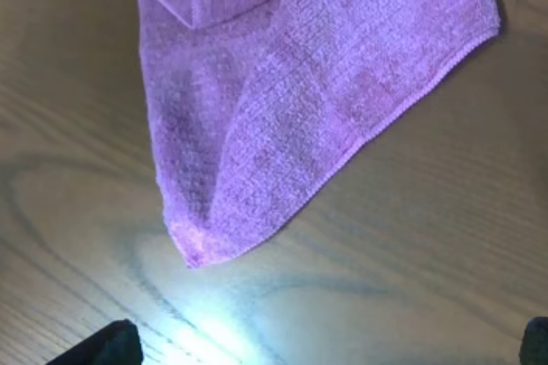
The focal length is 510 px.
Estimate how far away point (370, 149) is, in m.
0.319
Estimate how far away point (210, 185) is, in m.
0.320
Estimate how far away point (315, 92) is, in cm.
32.4
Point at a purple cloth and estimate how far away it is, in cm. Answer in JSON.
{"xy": [317, 5], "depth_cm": 32.5}
